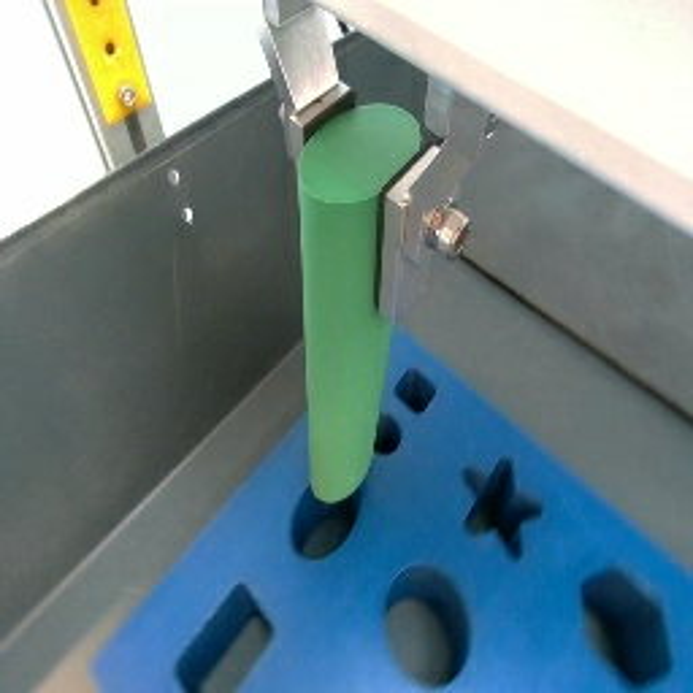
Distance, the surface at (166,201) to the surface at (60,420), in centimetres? 11.3 centimetres.
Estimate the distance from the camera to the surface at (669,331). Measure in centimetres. 31.6 centimetres.
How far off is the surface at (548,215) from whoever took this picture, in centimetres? 35.9 centimetres.
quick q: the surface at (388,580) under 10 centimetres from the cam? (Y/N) N.
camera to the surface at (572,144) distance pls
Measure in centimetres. 7.2 centimetres.
